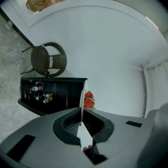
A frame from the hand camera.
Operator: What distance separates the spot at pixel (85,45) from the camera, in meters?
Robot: 0.687
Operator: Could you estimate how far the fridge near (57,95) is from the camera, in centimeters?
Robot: 69.4
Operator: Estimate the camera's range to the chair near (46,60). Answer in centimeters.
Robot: 68.3
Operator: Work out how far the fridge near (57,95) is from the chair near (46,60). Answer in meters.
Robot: 0.642
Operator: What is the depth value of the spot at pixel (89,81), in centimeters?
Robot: 100.4
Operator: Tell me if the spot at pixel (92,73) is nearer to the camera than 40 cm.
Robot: no
